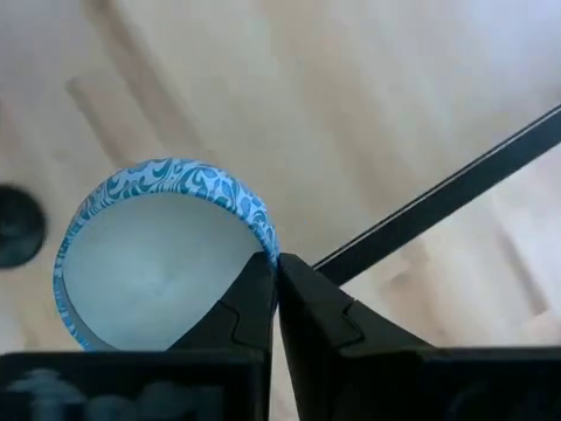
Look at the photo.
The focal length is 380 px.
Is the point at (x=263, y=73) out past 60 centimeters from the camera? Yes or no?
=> no
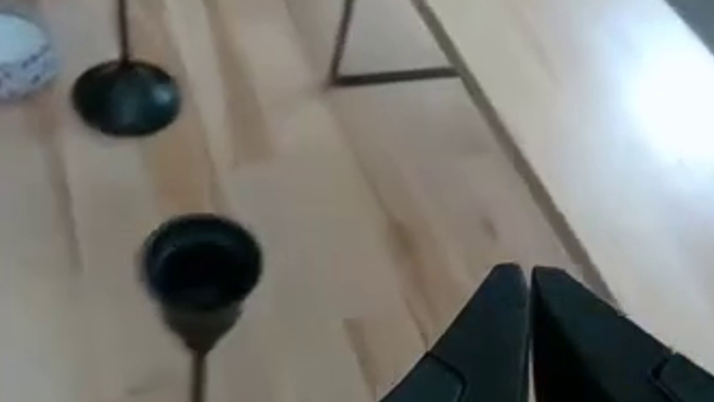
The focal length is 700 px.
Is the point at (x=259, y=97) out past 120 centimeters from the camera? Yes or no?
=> no
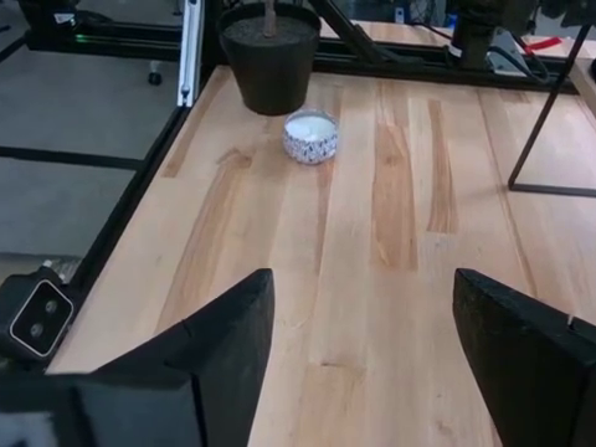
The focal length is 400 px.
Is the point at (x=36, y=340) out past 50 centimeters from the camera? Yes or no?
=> no
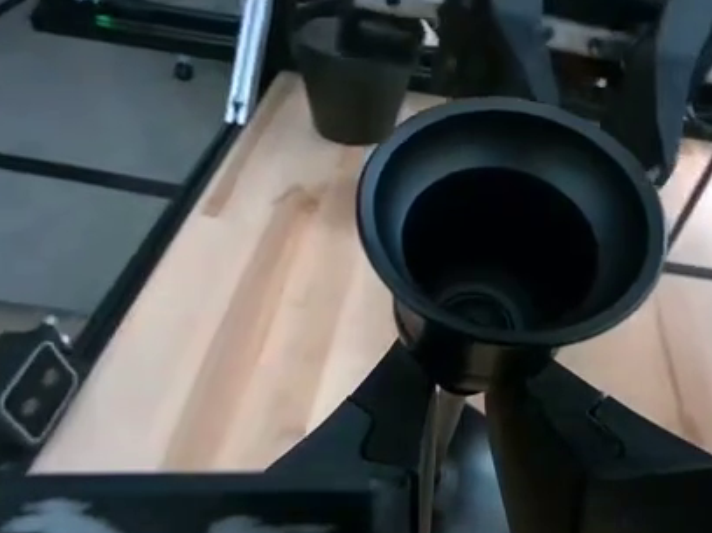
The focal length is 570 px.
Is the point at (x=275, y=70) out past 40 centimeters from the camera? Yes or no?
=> yes
